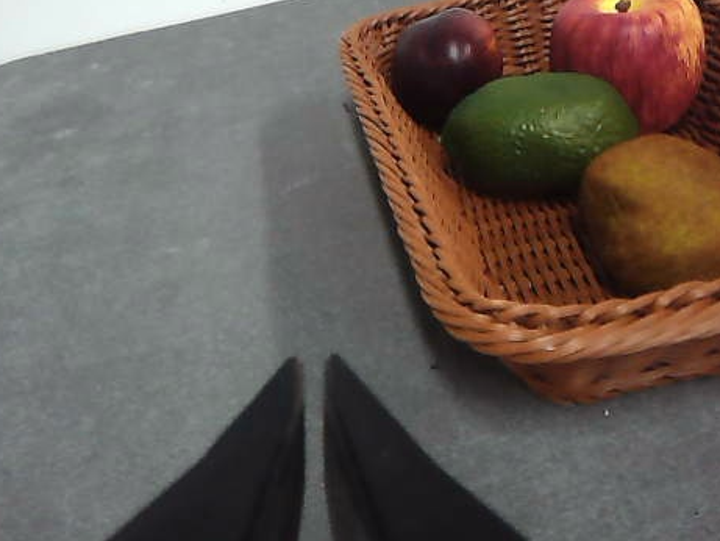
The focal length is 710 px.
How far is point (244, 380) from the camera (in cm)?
28.9
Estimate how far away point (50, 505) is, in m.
0.257
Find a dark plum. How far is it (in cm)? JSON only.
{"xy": [442, 57], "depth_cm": 37.9}
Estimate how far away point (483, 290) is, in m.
0.281
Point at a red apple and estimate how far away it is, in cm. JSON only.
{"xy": [630, 44], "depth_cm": 32.5}
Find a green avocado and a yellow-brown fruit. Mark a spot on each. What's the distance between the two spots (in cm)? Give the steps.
Green avocado: at (536, 127), depth ≈ 30.6 cm
Yellow-brown fruit: at (670, 208), depth ≈ 24.6 cm
Gap across the image ≈ 4.4 cm
Depth gap = 30.6 - 24.6 = 6.0 cm
Total distance = √(gap across the image² + depth gap²) = √(4.4² + 6.0²) = 7.4 cm
